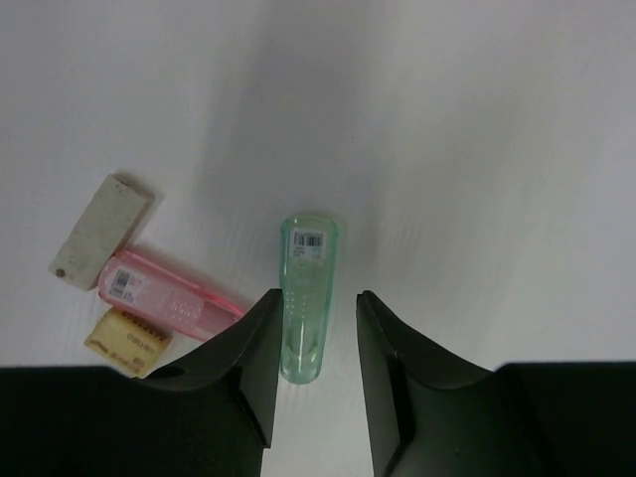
Question: Give me the direct distance from the pink marker at column 164, row 294 to the mint-green marker at column 306, row 283. In millimetres, please.
Answer: That's roughly 67 millimeters.

Question: The pink marker at column 164, row 294 — depth (millimetres)?
Answer: 183 millimeters, roughly.

Question: Kindly provide the distance between the white eraser at column 99, row 229 and the spot at column 483, row 113. In millimetres, please.
Answer: About 189 millimeters, straight-line.

Question: how far the spot at column 10, row 314 from the yellow eraser at column 126, row 340
In millimetres, please.
Answer: Around 63 millimeters.

Question: What is the true 3D distance from the spot at column 350, row 434 to the spot at column 343, row 398 (millimetres)?
Answer: Estimated: 22 millimeters.

Question: What's the camera depth reading for the yellow eraser at column 126, row 340 (millimetres)?
Answer: I'd estimate 187 millimeters.

Question: Need depth of the mint-green marker at column 306, row 283 from the camera. In millimetres, please.
Answer: It's about 184 millimeters away.

